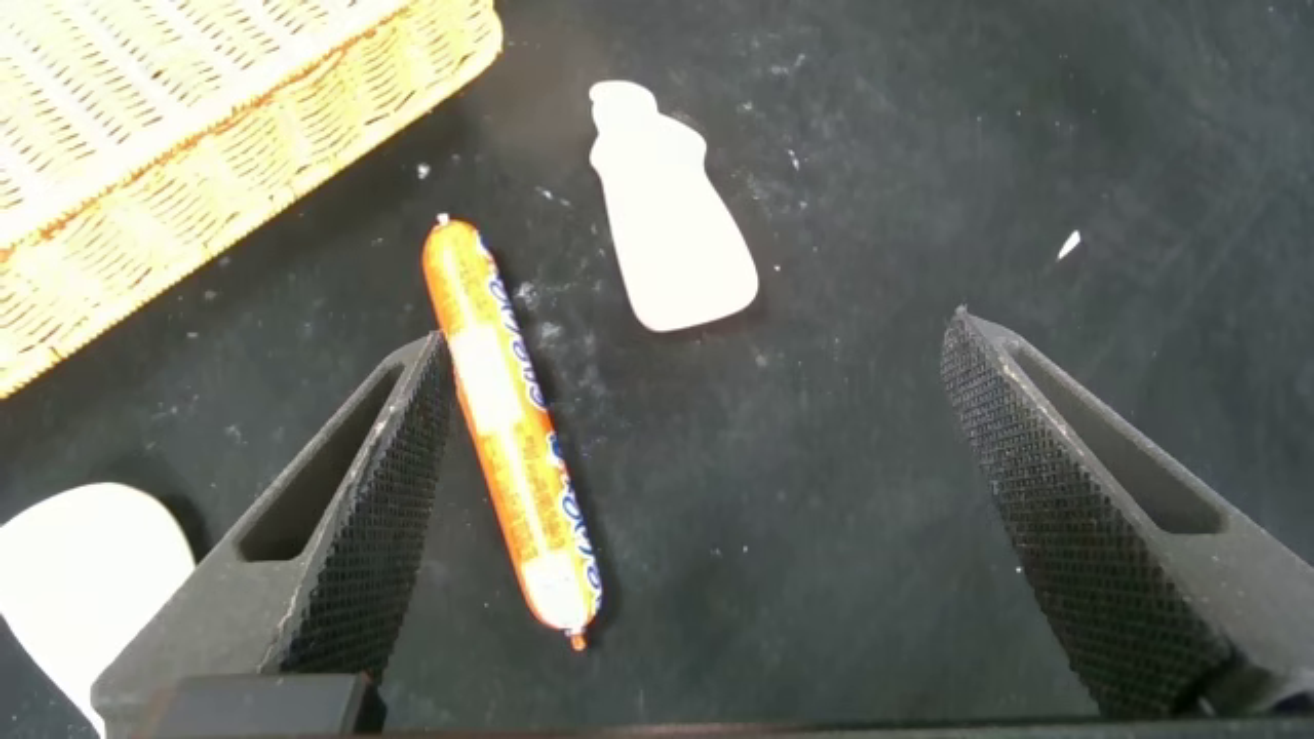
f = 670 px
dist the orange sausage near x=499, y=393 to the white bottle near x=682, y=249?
In the real scene, the orange sausage near x=499, y=393 and the white bottle near x=682, y=249 are separated by 95 millimetres, point to point.
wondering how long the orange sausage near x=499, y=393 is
The true length of the orange sausage near x=499, y=393, not its pixel size, is 175 millimetres.
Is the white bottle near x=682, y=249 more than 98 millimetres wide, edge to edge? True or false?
false
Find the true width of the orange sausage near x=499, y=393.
The width of the orange sausage near x=499, y=393 is 28 millimetres.
